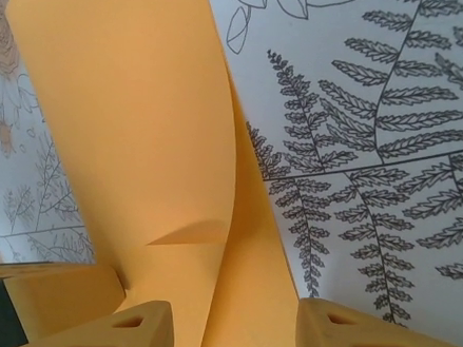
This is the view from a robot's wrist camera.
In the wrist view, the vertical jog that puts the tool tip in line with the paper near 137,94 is 0.04 m up.
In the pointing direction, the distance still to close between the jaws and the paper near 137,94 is 0.06 m.
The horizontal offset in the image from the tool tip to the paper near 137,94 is 0.03 m to the left.
